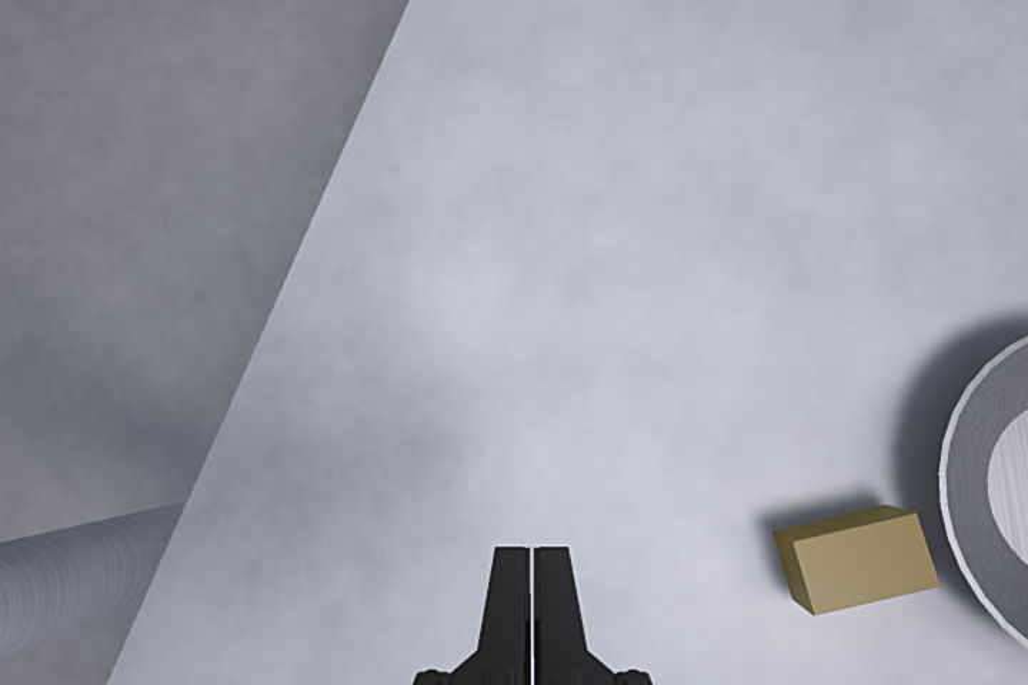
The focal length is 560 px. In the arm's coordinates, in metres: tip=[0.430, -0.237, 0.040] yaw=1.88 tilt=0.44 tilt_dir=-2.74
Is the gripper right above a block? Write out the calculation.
Block: pixel (855, 558)
Spot straight below the gripper: (541, 510)
Offset right in the image ~ 0.146 m
Offset up in the image ~ -0.016 m
Image right, in the arm's axes = (cos(yaw), sin(yaw)) = (cos(1.88), sin(1.88)) = (-0.304, 0.953)
Image up, in the arm's axes = (-sin(yaw), cos(yaw)) = (-0.953, -0.304)
Move = offset right * image right + offset up * image up = 0.146 * (-0.304, 0.953) + (-0.016) * (-0.953, -0.304) = (-0.029, 0.144) m
New position = tip + move = (0.430, -0.237) + (-0.029, 0.144) = (0.401, -0.093) m
Distance to move = sqrt((-0.029)**2 + 0.144**2) = 0.147 m
Lined up (within 0.02 m)? 0.147 >= 0.02, so no
